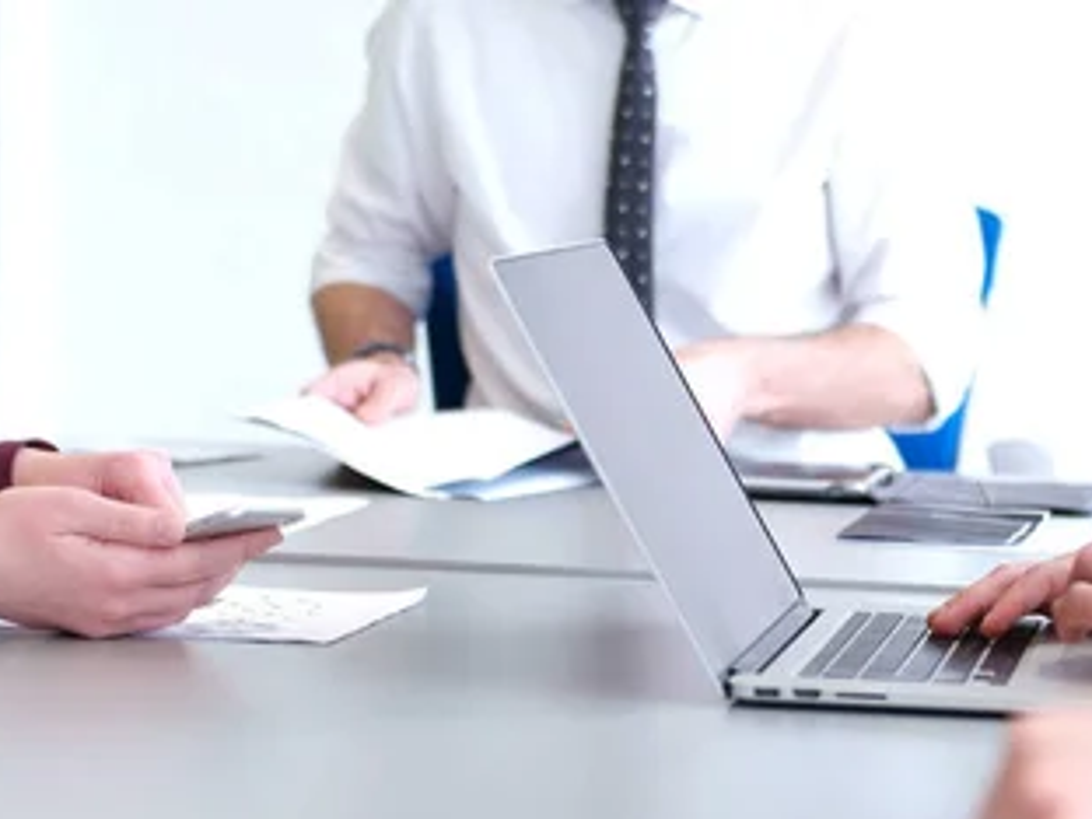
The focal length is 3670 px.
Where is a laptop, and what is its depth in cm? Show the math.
Pixel: (740, 544)
Endpoints: (495, 264), (1013, 712)
Size in the image = √((1013 − 495)² + (712 − 264)²) = 685 px
Physical size ≈ 34.4 cm
Depth = focal length × physical size / size in the image = 3670 × 34.4 / 685 = 184.3 cm
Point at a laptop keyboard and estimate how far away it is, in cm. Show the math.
Pixel: (918, 652)
Endpoints: (810, 659), (1023, 652)
Size in the image = √((1023 − 810)² + (659 − 652)²) = 213 px
Physical size ≈ 10.8 cm
Depth = focal length × physical size / size in the image = 3670 × 10.8 / 213 = 186.1 cm
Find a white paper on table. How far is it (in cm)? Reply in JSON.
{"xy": [278, 617], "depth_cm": 193.3}
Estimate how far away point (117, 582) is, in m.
1.851
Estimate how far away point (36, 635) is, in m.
1.878
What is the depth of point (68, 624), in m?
1.864
